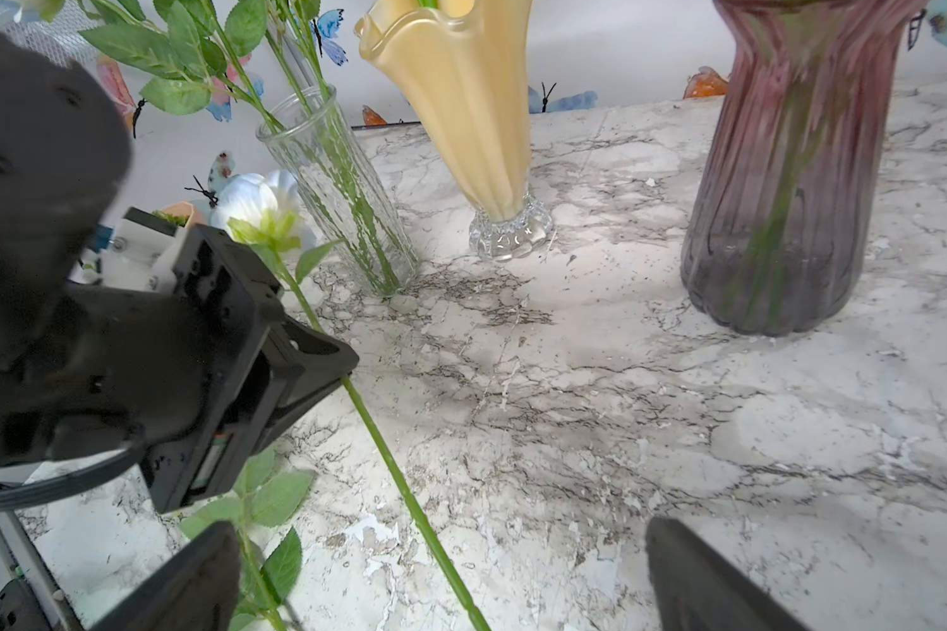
If the image were flipped top-to-bottom, would the purple vase seen at (772, 250) lie to the left or right of the yellow vase seen at (448, 52)?
Answer: right
If the purple vase seen at (772, 250) tows the yellow vase seen at (448, 52) behind it, which way is the pair heading in the image, left or right?
Answer: right
